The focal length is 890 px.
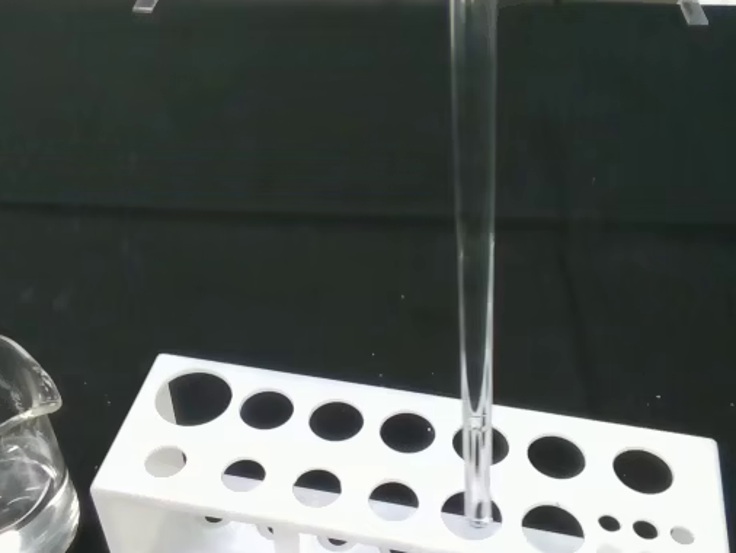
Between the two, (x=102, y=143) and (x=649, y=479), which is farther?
(x=102, y=143)

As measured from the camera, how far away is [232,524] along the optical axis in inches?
16.18

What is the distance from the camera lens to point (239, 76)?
28.90 inches

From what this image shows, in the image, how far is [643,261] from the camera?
0.57m

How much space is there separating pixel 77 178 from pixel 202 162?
0.09 m

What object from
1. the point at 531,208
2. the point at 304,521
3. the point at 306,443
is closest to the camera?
the point at 304,521

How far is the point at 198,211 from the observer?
1.959 ft

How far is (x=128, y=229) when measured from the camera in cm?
58.3

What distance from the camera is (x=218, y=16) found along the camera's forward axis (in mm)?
812

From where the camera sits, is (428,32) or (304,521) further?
(428,32)

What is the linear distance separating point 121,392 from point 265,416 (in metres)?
0.13

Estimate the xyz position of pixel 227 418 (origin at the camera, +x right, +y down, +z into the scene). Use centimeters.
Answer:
(-5.6, 5.7, 35.0)

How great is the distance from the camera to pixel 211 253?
22.26 inches

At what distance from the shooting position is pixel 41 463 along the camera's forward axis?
375mm

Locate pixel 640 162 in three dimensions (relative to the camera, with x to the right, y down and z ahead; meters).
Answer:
(0.195, -0.082, 0.650)

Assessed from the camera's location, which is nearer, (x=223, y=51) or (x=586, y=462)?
(x=586, y=462)

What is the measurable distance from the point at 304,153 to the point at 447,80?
6.02 inches

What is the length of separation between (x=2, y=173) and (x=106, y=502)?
1.218 ft

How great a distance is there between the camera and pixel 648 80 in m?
0.74

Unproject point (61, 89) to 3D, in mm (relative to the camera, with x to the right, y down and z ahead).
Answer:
(-244, -149, 712)

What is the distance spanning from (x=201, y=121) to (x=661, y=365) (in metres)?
0.38

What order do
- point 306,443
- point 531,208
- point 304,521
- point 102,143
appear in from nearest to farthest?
point 304,521, point 306,443, point 531,208, point 102,143

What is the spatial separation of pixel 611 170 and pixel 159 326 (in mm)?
337
